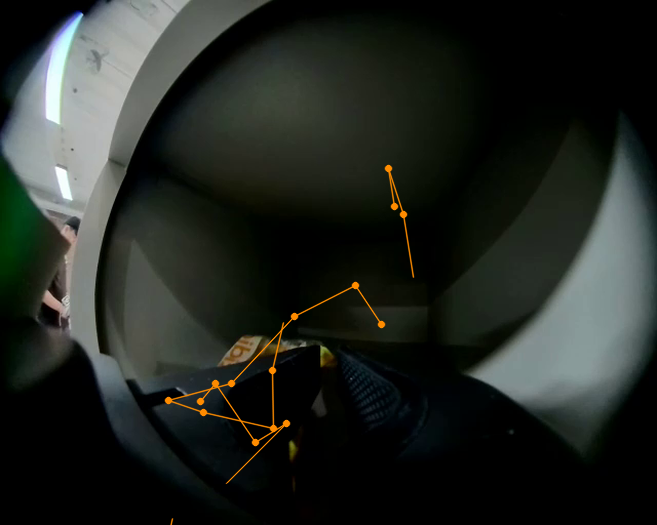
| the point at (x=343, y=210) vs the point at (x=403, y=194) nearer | The point at (x=403, y=194) |
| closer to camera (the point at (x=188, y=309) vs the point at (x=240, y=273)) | The point at (x=188, y=309) |
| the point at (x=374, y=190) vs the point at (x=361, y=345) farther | The point at (x=361, y=345) |
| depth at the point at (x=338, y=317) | 14.0 inches |
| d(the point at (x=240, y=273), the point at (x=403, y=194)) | 10.1 inches |
